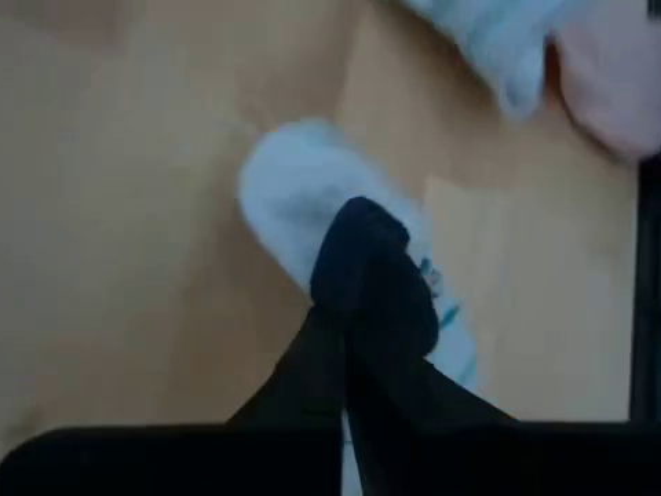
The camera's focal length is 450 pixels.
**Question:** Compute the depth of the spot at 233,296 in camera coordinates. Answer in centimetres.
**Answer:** 16.0 centimetres

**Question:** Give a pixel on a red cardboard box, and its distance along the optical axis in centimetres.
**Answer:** This image doesn't seem to have a red cardboard box in it.

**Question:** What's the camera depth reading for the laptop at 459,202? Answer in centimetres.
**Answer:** No laptop in view, so I can't say.

